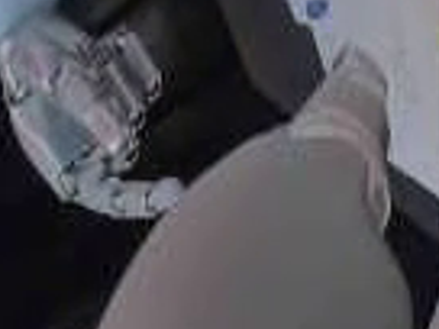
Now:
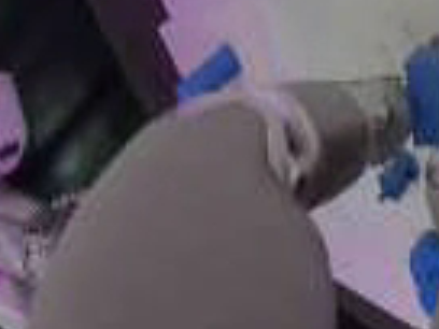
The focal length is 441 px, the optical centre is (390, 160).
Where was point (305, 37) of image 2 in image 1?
out of view
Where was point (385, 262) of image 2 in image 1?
out of view
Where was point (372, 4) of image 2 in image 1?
out of view
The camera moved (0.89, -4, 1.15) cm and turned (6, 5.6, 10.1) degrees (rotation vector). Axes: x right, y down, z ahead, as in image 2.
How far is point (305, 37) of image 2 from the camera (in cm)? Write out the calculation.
Same point in image 1: out of view, so can't triangulate
Depth by eye ≈ 19.3 cm
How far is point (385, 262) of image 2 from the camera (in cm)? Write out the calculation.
Same point in image 1: out of view, so can't triangulate
Depth by eye ≈ 28.5 cm
